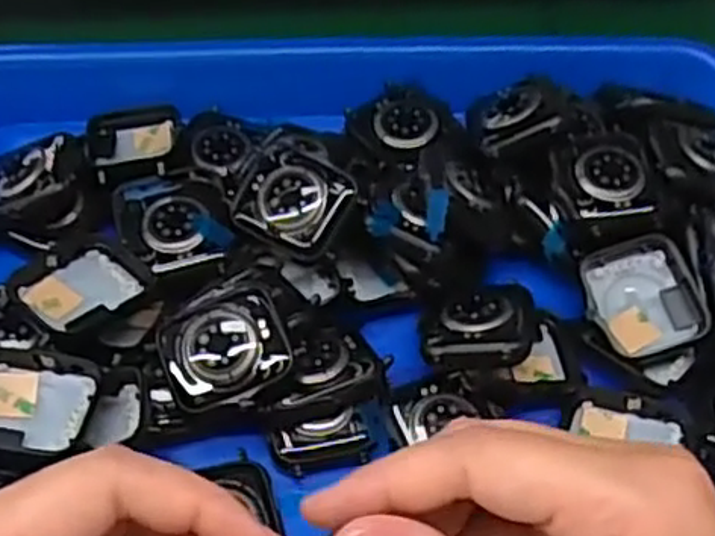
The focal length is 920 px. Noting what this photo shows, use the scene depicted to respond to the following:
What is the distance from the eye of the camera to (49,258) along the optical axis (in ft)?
1.016

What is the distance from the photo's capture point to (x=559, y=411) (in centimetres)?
31.1

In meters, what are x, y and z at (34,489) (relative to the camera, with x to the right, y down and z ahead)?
(-0.066, 0.045, 0.183)

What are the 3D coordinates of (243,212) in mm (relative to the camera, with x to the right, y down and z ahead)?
(-41, -19, 331)

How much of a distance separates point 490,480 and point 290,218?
152 millimetres

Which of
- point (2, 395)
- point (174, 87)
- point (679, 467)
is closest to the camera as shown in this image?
point (679, 467)

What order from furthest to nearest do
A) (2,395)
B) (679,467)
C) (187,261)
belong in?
(187,261)
(2,395)
(679,467)

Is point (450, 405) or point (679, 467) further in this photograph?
point (450, 405)

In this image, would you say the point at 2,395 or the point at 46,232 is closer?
the point at 2,395

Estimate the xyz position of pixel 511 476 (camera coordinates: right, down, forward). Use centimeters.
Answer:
(3.3, 4.5, 19.5)

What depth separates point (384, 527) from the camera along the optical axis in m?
0.198

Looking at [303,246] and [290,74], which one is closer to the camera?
[303,246]

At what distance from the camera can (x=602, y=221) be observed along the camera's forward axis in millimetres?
333

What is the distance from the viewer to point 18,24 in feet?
4.381

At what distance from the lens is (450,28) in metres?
2.267

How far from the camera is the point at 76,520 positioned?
184 mm

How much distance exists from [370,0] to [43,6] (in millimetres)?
1014

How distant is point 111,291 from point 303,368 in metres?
0.071

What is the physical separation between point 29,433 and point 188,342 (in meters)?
0.056

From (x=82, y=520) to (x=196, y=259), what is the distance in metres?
0.146

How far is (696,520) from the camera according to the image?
183 mm

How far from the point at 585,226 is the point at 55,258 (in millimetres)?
184

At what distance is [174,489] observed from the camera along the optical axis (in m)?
0.193
